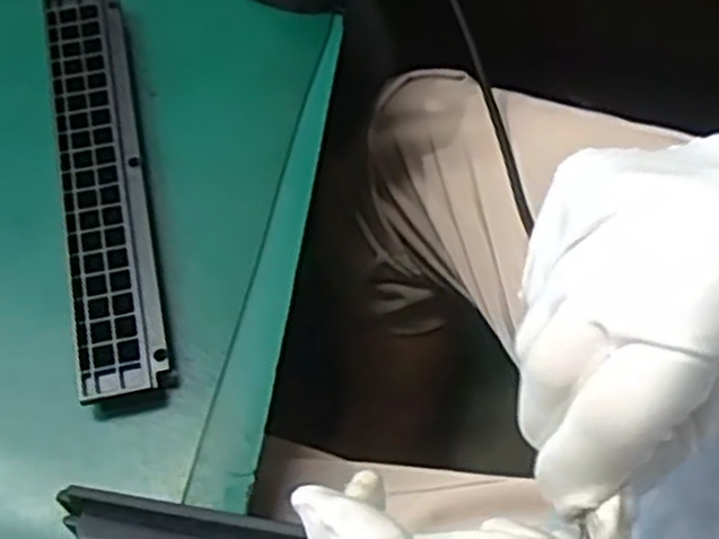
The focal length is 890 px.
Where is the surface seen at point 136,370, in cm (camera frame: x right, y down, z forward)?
(-9.6, 4.3, 38.0)

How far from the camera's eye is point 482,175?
0.535m

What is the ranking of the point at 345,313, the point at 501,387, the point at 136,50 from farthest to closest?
1. the point at 501,387
2. the point at 345,313
3. the point at 136,50

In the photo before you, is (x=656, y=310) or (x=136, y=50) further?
(x=136, y=50)

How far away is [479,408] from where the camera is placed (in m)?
1.045

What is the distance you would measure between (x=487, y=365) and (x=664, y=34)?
44.9 cm

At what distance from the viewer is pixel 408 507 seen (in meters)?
0.424

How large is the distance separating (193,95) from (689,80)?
0.832 meters

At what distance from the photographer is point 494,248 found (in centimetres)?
54.3

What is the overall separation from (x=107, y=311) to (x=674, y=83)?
0.929m

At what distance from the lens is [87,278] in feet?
1.295

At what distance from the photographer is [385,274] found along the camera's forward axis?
0.642 meters

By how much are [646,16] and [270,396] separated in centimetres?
85.7

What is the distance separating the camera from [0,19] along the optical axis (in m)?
0.497

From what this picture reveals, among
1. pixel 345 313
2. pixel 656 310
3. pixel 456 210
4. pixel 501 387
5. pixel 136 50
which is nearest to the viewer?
pixel 656 310

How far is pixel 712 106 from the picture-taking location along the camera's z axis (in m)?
1.128

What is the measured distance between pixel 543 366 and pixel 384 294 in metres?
0.431

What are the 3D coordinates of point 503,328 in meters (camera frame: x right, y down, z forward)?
(0.088, 0.036, 0.550)

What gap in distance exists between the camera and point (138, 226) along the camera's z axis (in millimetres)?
411

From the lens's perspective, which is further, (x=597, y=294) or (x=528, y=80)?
(x=528, y=80)

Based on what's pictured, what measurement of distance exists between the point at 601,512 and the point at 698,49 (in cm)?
99.7

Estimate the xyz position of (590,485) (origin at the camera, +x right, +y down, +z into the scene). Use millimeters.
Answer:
(59, 55, 229)

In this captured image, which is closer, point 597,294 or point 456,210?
point 597,294
